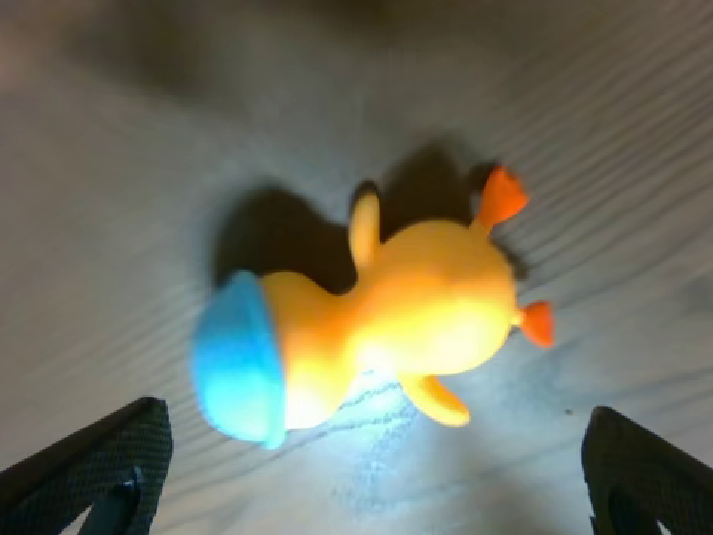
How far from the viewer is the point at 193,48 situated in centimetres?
14.5

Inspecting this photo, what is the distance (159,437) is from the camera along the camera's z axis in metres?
0.094

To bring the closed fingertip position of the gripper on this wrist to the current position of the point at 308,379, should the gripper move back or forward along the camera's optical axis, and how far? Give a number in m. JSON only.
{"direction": "forward", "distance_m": 0.047}

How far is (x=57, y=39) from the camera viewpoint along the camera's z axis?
141 millimetres

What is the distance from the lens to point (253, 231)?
0.553 feet

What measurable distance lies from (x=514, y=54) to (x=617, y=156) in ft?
0.174

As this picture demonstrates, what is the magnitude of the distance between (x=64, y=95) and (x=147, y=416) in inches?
4.36

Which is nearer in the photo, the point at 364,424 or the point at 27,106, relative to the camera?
the point at 27,106

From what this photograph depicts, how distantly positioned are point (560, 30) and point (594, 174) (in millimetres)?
50

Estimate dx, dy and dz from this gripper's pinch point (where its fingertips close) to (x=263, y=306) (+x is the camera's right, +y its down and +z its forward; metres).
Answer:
(-0.029, -0.023, 0.043)

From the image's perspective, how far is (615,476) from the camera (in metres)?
0.081

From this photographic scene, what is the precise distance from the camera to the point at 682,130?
0.164 m

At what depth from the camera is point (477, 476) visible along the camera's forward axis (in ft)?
0.732

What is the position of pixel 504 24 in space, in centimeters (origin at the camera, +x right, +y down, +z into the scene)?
(4.6, -7.5, 14.7)

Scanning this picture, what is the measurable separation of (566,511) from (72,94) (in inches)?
10.85

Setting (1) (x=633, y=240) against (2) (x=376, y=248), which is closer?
(2) (x=376, y=248)

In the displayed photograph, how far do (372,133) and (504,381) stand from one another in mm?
117

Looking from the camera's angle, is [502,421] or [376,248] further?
[502,421]

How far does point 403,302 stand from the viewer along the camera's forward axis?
0.470ft

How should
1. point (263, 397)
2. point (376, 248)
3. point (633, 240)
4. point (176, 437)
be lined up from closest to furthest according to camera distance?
point (263, 397), point (376, 248), point (633, 240), point (176, 437)

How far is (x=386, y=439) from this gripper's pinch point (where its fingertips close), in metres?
0.123

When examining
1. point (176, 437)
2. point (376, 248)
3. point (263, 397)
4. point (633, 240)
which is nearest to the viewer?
point (263, 397)

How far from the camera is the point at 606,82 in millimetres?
156

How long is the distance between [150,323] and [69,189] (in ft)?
0.176

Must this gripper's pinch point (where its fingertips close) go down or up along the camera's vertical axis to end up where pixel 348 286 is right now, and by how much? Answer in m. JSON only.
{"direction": "up", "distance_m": 0.028}

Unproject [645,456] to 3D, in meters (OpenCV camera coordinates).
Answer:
(0.044, 0.029, 0.072)

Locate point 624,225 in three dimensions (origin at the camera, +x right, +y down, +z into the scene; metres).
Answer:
(0.101, -0.016, 0.177)
